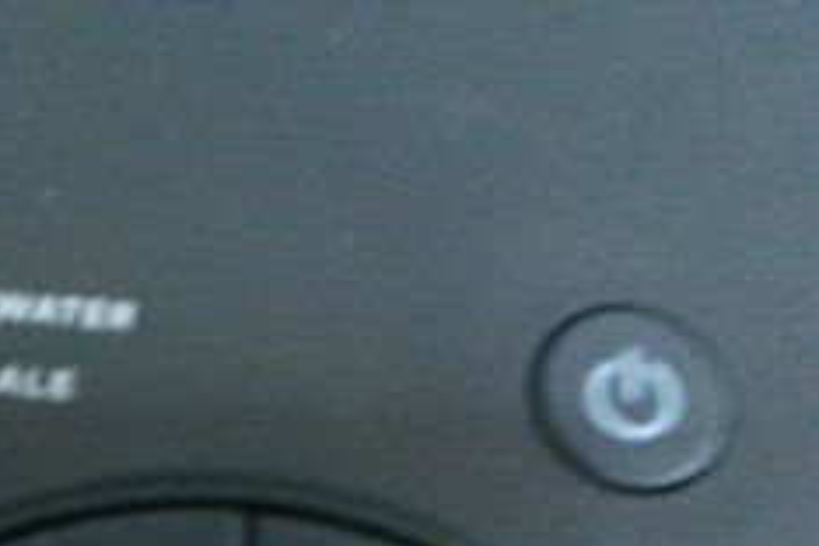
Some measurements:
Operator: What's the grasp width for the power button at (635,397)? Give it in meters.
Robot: roughly 0.012 meters
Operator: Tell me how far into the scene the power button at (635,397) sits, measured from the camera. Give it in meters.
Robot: Maybe 0.067 meters.
